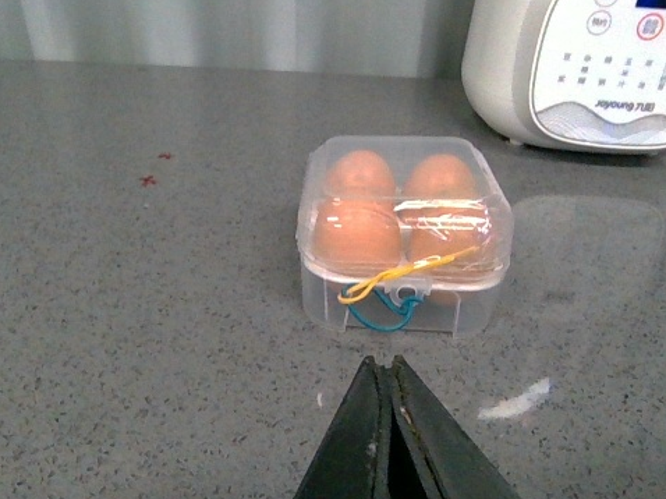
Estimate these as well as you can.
Where along the depth axis is the spot at pixel <3, 403>, counting from the camera? Use a full sentence. Answer: The estimated depth of the spot at pixel <3, 403> from the camera is 22.0 centimeters.
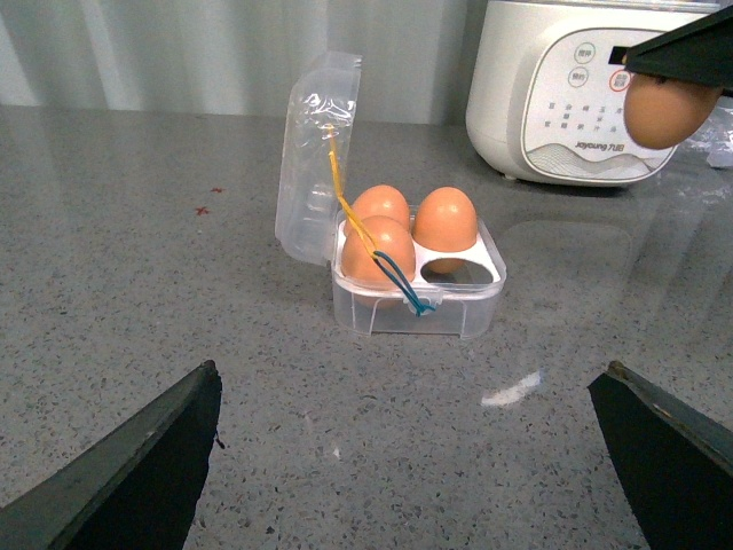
Where along the depth axis is the spot at pixel <506, 159>, counting from the camera? Use a full sentence. Answer: The estimated depth of the spot at pixel <506, 159> from the camera is 46.6 centimeters.
